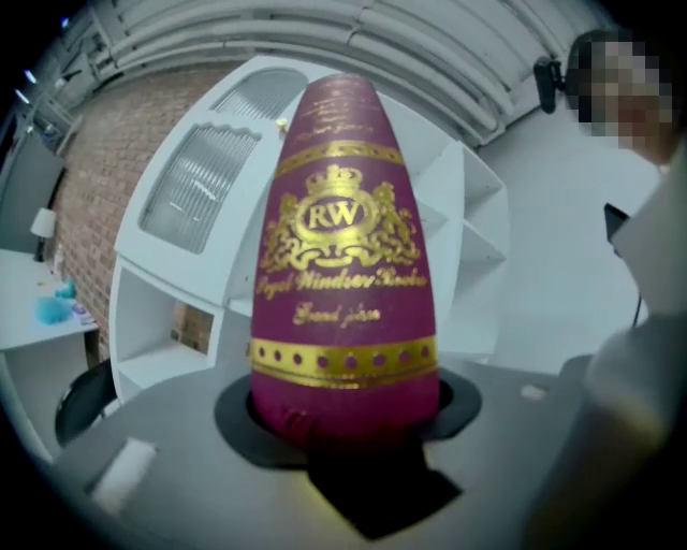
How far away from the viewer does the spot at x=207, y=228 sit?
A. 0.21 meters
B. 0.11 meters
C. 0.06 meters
A
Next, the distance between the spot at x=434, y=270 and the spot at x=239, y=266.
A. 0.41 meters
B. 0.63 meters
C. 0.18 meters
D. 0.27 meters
A
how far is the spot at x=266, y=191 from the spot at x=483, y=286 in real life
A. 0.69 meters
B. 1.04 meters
A
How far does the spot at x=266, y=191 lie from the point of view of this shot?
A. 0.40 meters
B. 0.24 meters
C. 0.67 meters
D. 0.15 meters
B
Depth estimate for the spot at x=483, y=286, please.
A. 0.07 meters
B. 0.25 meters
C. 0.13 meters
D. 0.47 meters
D
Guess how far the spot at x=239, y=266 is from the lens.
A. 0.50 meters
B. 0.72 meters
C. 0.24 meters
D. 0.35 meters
C
